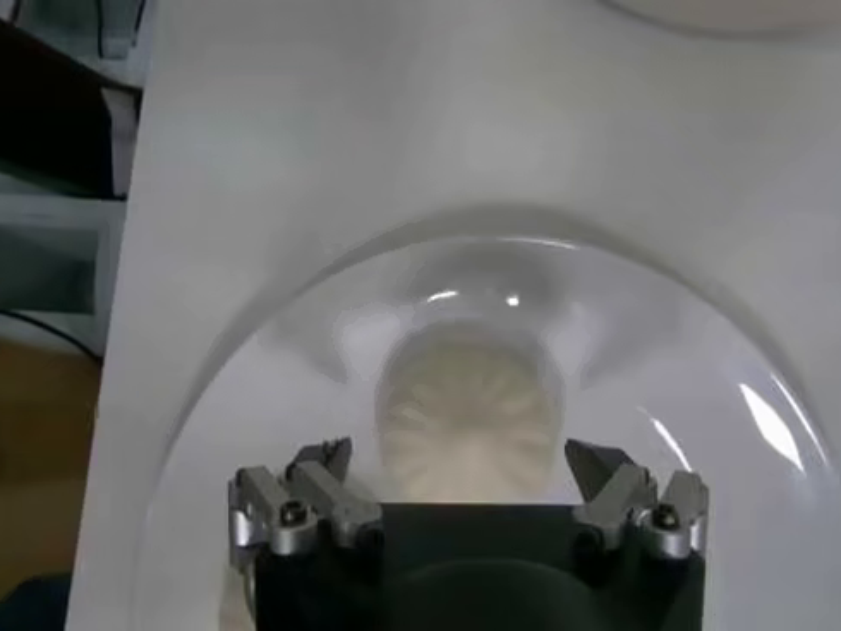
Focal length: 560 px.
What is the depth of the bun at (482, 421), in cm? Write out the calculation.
Physical size ~ 8.6 cm
Opposite edges: (380, 421), (558, 421)
Size in the image = 558 - 380 = 178 px
Depth = focal length * physical size / size in the image = 560 * 8.6 / 178 = 27.1 cm
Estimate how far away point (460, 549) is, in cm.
14.5
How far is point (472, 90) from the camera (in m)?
0.299
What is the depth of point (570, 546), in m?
0.147
